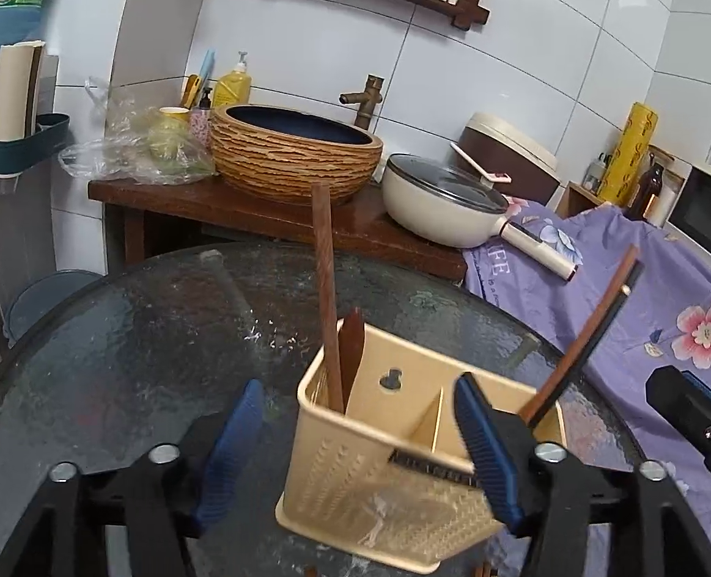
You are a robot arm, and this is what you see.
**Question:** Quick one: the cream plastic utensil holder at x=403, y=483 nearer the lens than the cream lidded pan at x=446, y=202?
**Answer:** Yes.

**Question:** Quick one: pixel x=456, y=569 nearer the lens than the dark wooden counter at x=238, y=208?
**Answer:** Yes.

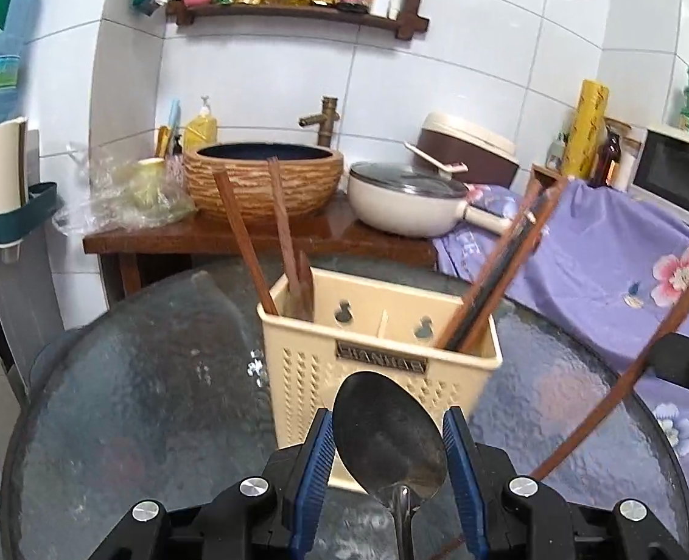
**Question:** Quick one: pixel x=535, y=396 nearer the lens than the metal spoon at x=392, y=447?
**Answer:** No.

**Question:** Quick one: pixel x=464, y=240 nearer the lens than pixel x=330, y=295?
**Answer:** No.

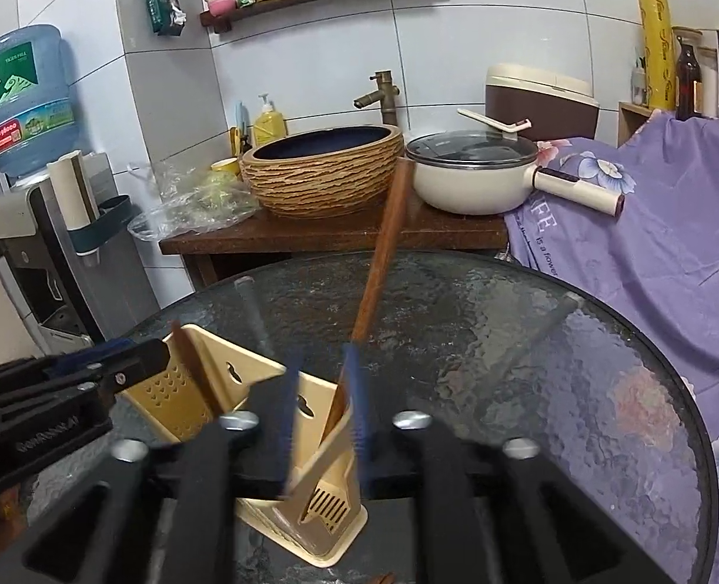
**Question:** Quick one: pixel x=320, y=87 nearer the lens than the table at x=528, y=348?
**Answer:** No.

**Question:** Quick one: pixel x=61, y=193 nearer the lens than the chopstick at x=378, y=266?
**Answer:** No.

